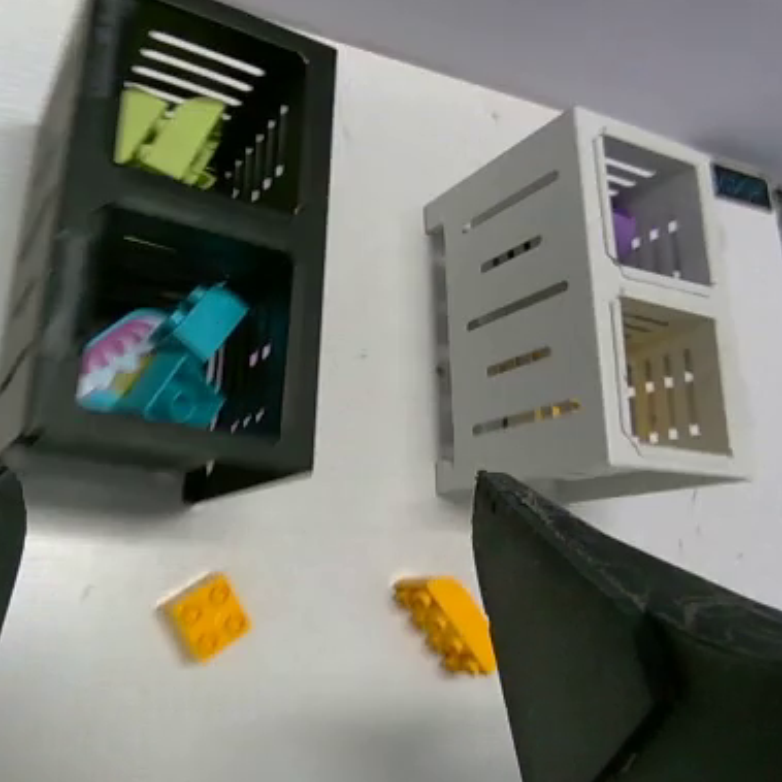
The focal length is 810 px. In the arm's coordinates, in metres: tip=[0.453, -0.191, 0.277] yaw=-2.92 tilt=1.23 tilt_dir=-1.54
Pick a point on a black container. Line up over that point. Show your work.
Black container: at (176, 246)
Spot straight below the gripper: (1, 582)
Offset right in the picture ≈ 0.036 m
Offset up in the picture ≈ 0.124 m
Picture right, in the arm's axes = (cos(yaw), sin(yaw)) = (cos(-2.92), sin(-2.92)) = (-0.976, -0.220)
Picture up, in the arm's axes = (-sin(yaw), cos(yaw)) = (0.220, -0.976)
Move = offset right × picture right + offset up × picture up = 0.036 × (-0.976, -0.220) + 0.124 × (0.220, -0.976) = (-0.008, -0.129) m
New position = tip + move = (0.453, -0.191) + (-0.008, -0.129) = (0.445, -0.320) m
Length of the move = √((-0.008)² + (-0.129)²) = 0.129 m
Lined up before moving (within 0.02 m)? 0.129 ≥ 0.02, so no
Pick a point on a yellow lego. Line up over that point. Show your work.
Yellow lego: at (209, 615)
Spot straight below the gripper: (1, 582)
Offset right in the picture ≈ 0.094 m
Offset up in the picture ≈ -0.013 m
Picture right, in the arm's axes = (cos(yaw), sin(yaw)) = (cos(-2.92), sin(-2.92)) = (-0.976, -0.220)
Picture up, in the arm's axes = (-sin(yaw), cos(yaw)) = (0.220, -0.976)
Move = offset right × picture right + offset up × picture up = 0.094 × (-0.976, -0.220) + (-0.013) × (0.220, -0.976) = (-0.095, -0.008) m
New position = tip + move = (0.453, -0.191) + (-0.095, -0.008) = (0.358, -0.199) m
Length of the move = √((-0.095)² + (-0.008)²) = 0.095 m
Lined up before moving (within 0.02 m)? 0.095 ≥ 0.02, so no
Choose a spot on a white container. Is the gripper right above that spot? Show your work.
White container: at (589, 308)
Spot straight below the gripper: (1, 582)
Offset right in the picture ≈ 0.241 m
Offset up in the picture ≈ 0.131 m
Picture right, in the arm's axes = (cos(yaw), sin(yaw)) = (cos(-2.92), sin(-2.92)) = (-0.976, -0.220)
Picture up, in the arm's axes = (-sin(yaw), cos(yaw)) = (0.220, -0.976)
Move = offset right × picture right + offset up × picture up = 0.241 × (-0.976, -0.220) + 0.131 × (0.220, -0.976) = (-0.206, -0.181) m
New position = tip + move = (0.453, -0.191) + (-0.206, -0.181) = (0.247, -0.372) m
Length of the move = √((-0.206)² + (-0.181)²) = 0.274 m
Lined up (within 0.02 m)? 0.274 ≥ 0.02, so no
